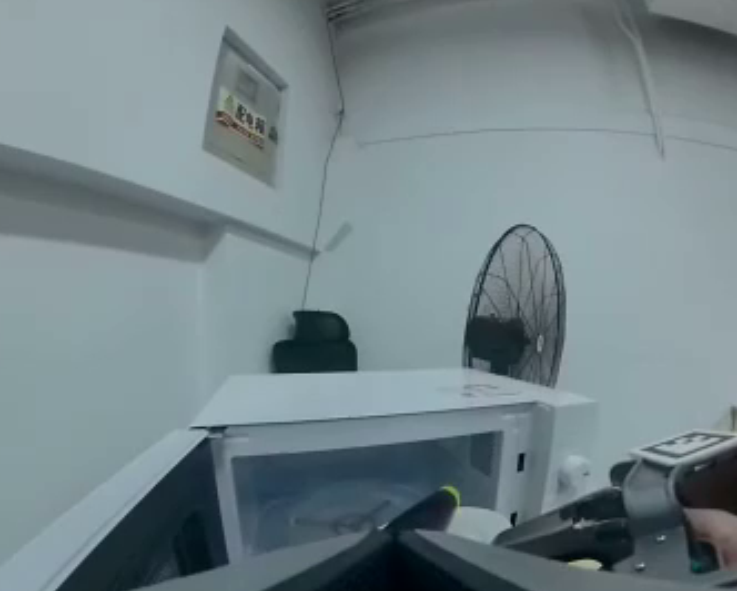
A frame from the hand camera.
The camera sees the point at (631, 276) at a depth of 138 cm.
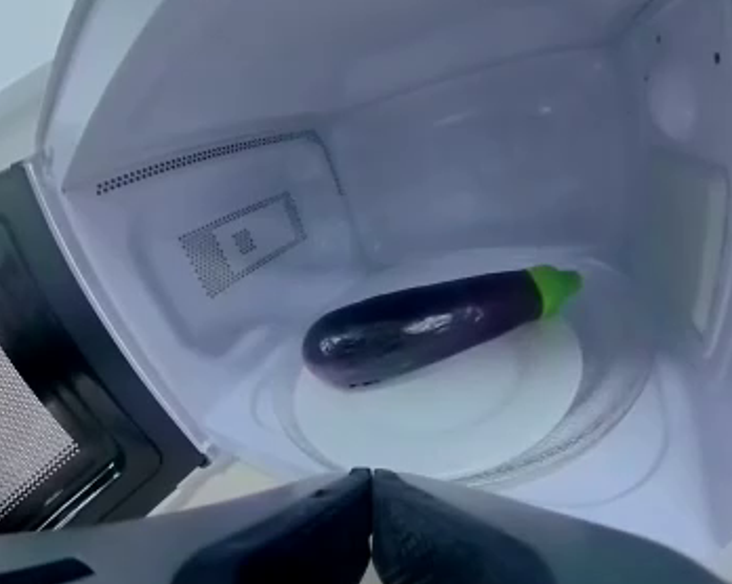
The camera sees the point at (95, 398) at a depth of 17 cm.
